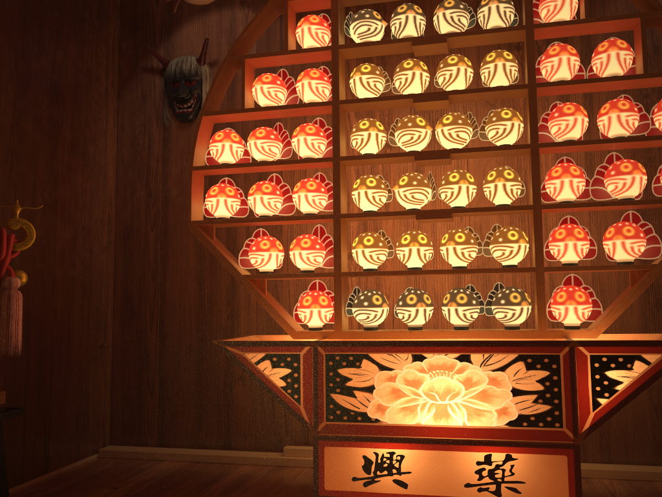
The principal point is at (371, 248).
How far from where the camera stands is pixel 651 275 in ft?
6.31

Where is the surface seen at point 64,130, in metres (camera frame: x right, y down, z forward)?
(-1.45, -0.56, 2.70)

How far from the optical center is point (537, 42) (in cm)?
269

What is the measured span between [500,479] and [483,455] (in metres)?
0.09

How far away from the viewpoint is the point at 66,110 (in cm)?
272

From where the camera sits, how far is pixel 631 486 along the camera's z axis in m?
2.29

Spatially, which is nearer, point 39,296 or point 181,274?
point 39,296

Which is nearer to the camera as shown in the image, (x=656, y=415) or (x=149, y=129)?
(x=656, y=415)

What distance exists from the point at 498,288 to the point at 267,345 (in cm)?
87

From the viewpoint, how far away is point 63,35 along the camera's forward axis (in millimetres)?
2717

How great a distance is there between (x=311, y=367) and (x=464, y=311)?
0.57 meters

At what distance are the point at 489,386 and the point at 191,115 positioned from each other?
2.07m

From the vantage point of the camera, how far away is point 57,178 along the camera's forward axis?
265 centimetres

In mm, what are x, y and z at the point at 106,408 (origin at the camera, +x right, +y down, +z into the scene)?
(-1358, 818, 2933)

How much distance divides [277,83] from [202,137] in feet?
1.25

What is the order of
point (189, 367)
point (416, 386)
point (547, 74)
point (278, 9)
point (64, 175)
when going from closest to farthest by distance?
point (416, 386), point (547, 74), point (278, 9), point (64, 175), point (189, 367)

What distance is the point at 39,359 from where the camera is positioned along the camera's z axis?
251cm

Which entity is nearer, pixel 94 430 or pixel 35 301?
pixel 35 301

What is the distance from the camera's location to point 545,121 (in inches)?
84.1

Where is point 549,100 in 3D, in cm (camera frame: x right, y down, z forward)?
(83, -69, 265)

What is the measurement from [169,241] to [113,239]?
1.05 ft

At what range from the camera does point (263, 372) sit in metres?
2.03

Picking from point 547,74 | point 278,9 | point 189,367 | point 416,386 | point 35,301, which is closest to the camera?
point 416,386
